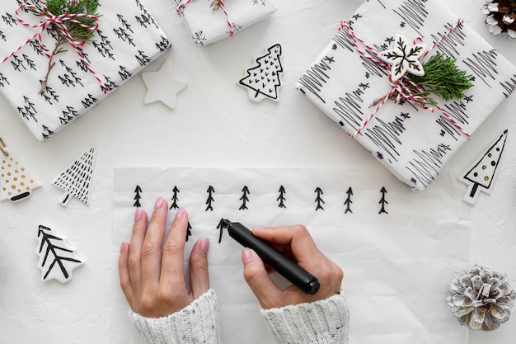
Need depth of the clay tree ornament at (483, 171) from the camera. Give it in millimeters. The clay tree ornament at (483, 171) lies at roughly 854 millimeters from the camera.
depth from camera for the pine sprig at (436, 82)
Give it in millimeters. The distance between the lens and the pine sprig at (436, 82) is 794 millimeters.
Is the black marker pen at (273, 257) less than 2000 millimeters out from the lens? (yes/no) yes
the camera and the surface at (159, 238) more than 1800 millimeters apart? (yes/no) no
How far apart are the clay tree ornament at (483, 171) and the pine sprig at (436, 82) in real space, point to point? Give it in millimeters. Going straight from the clay tree ornament at (483, 171) to the pine sprig at (436, 82) covers 136 millimeters.
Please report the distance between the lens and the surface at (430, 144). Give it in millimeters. The range from the camera to the surface at (430, 144) is 803 millimeters.
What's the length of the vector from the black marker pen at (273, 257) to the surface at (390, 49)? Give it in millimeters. The black marker pen at (273, 257) and the surface at (390, 49) sit about 265 millimeters from each other.
